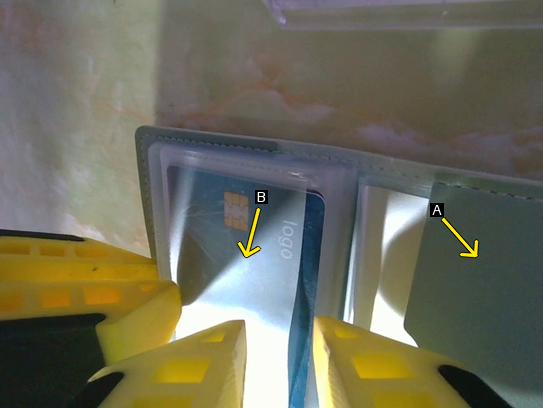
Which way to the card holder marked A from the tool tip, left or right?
Right

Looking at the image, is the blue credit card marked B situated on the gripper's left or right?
Left

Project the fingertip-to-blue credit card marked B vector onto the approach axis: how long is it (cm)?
Around 1.6 cm

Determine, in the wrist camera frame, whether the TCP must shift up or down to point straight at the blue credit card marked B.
Up

